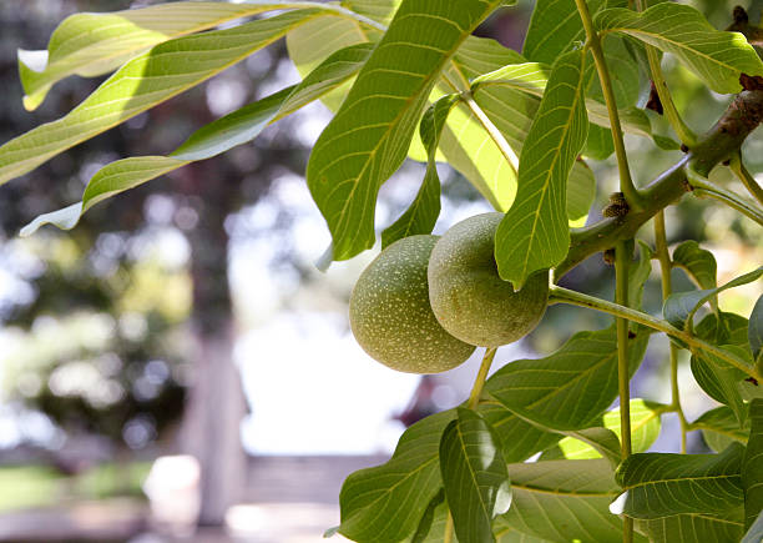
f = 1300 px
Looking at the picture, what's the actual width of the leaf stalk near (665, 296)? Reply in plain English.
About 0.003 m.

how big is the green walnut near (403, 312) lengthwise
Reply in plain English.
About 0.046 m, I think.

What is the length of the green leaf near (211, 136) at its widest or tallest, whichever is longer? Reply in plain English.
close to 0.133 m

